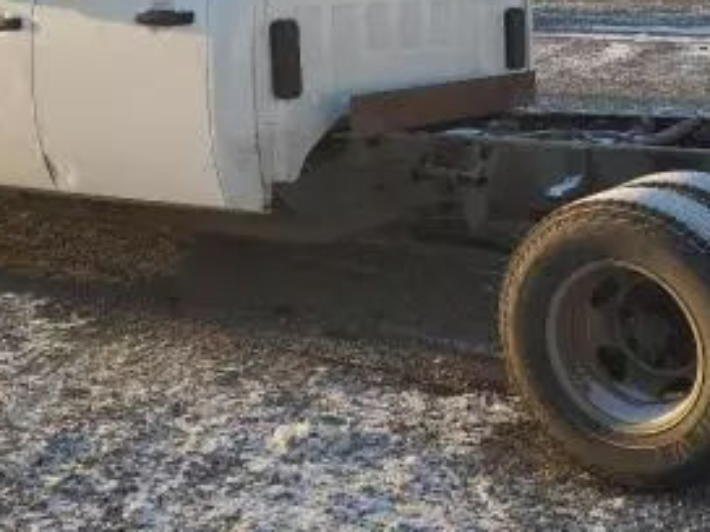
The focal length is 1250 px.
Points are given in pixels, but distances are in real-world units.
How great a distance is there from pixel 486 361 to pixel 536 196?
2.23 feet

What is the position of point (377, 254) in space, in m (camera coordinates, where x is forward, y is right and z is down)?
(6.25, 0.11, -0.06)

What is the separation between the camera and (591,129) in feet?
17.2

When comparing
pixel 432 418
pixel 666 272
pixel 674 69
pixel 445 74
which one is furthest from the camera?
pixel 674 69

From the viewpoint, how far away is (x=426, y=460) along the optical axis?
12.5 feet

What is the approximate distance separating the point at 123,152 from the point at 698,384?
2444mm

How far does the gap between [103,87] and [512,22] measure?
1.88 meters

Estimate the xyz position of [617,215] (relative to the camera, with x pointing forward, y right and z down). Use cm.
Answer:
(346, 73, -14)

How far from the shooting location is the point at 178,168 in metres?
4.65

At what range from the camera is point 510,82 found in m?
5.52

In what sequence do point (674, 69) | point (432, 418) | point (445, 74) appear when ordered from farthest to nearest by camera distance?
point (674, 69) > point (445, 74) > point (432, 418)

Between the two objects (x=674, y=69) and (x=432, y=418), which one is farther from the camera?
(x=674, y=69)

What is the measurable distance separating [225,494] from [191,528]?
0.21m

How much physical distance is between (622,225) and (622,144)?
2.75 feet

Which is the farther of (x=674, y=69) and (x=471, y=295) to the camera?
(x=674, y=69)

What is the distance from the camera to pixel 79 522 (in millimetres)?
3541

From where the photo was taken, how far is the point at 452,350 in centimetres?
477

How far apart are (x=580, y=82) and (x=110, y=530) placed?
399 inches

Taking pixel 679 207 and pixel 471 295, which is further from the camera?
pixel 471 295

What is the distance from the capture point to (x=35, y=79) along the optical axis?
5.06 m

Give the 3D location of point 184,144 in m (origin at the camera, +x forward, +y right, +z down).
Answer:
(4.59, -0.62, -0.45)

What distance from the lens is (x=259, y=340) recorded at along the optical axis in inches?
197

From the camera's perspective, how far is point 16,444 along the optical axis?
13.4ft
